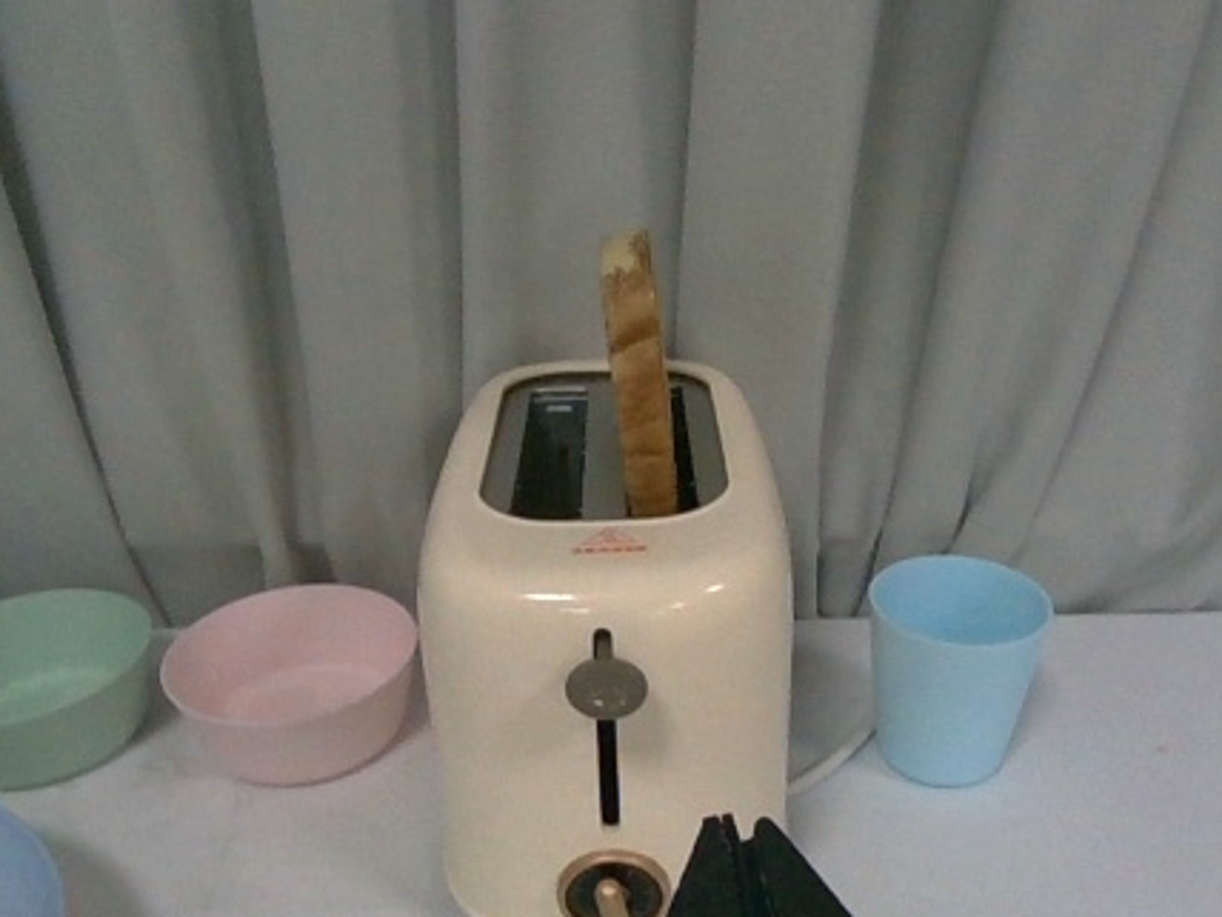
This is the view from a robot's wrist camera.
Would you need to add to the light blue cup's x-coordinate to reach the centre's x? No
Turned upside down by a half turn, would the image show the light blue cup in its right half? No
